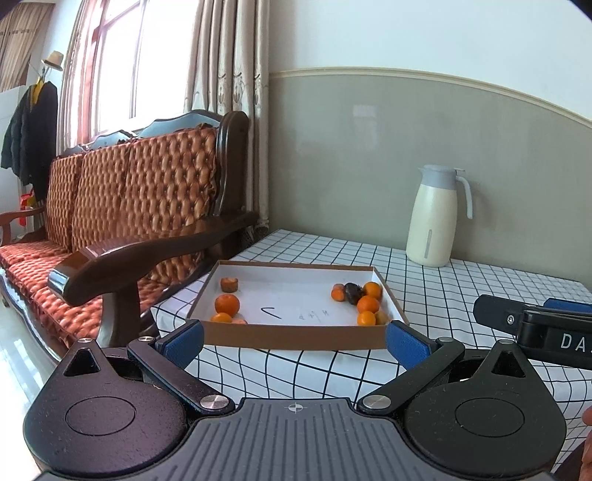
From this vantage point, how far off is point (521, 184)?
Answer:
~61.9 cm.
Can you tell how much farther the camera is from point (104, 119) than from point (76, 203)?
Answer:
~24.4 cm.
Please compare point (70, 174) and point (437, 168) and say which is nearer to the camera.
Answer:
Point (437, 168).
